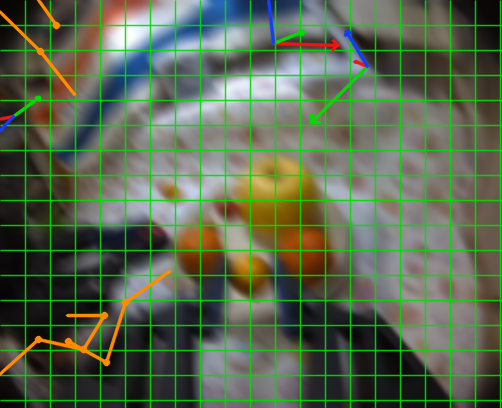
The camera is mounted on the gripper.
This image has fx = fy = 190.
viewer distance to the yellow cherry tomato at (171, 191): 318 millimetres
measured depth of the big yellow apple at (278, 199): 172 millimetres
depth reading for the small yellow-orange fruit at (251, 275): 111 millimetres
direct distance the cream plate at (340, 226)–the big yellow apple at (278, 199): 79 millimetres
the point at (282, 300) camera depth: 81 millimetres
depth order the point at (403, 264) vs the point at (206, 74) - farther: The point at (206, 74)
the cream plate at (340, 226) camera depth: 192 millimetres
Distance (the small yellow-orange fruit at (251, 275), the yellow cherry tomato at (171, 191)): 262 millimetres
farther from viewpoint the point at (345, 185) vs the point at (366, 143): The point at (345, 185)
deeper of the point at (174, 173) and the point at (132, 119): The point at (174, 173)
